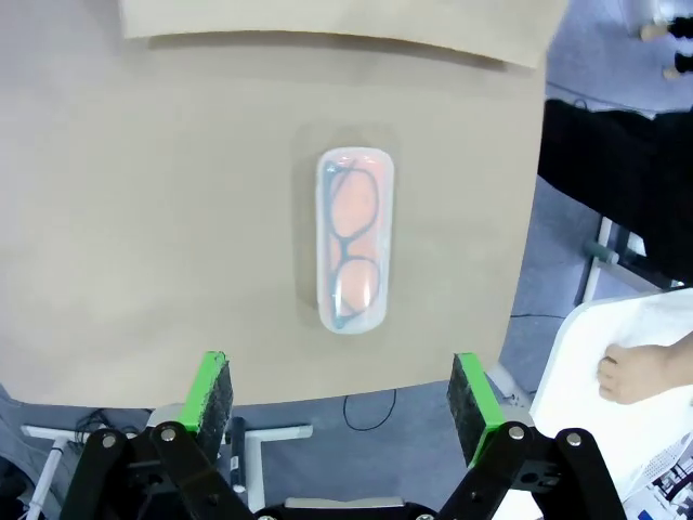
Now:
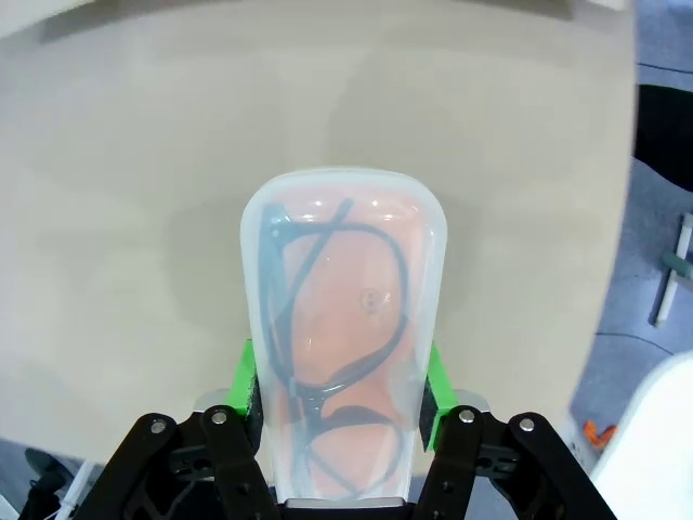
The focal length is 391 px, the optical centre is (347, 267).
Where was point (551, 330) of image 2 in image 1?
[487, 273]
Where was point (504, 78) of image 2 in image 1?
[457, 113]
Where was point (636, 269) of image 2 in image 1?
[559, 256]
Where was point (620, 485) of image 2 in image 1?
[555, 415]
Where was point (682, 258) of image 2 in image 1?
[604, 245]
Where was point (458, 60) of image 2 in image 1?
[432, 102]
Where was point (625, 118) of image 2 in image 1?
[533, 135]
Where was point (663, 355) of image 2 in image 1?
hidden
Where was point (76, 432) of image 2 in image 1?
[121, 382]
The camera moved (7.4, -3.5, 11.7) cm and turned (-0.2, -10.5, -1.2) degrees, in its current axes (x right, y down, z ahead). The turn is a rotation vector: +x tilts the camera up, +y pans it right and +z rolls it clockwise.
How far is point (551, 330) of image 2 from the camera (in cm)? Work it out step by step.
In image 1: (487, 273)
Lens distortion: too large to triangulate
Depth ~ 24.2 cm
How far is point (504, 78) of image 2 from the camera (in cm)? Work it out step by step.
In image 1: (457, 113)
Lens distortion: too large to triangulate
Depth ~ 17.7 cm
